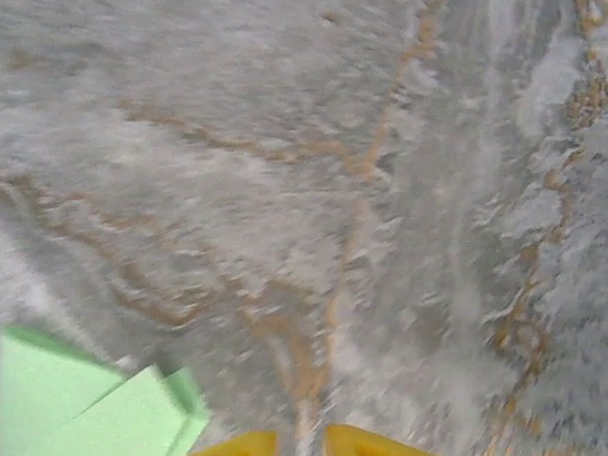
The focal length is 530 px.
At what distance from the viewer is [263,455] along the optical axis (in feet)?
0.256

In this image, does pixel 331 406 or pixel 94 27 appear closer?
pixel 331 406

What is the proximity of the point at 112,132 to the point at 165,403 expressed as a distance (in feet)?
0.250

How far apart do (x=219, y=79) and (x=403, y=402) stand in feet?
0.282

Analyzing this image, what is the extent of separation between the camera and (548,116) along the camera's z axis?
0.097 m

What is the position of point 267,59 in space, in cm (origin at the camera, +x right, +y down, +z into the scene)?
(-0.8, -3.8, 12.2)

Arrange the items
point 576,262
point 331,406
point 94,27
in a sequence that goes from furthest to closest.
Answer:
point 94,27 > point 331,406 > point 576,262

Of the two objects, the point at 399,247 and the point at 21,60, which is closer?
the point at 399,247

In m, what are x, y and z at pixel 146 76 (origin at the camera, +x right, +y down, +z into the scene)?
(-0.041, -0.039, 0.140)

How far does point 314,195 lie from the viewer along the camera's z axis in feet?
0.393

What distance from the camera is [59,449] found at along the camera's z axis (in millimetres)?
164

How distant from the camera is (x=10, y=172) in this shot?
16.9 centimetres

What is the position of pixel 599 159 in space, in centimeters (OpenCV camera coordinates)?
(5.2, -1.2, 9.4)

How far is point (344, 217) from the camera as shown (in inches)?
4.60

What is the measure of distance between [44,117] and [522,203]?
0.446ft

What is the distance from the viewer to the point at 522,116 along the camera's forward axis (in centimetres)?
9.9

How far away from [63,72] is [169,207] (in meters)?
0.054

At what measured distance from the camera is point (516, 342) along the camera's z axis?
0.102m

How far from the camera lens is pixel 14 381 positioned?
6.65 inches

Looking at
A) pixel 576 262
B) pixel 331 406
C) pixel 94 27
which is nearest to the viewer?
pixel 576 262

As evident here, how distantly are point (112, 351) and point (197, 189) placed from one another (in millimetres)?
58

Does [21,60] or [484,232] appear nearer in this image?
[484,232]

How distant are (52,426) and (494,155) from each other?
0.499ft
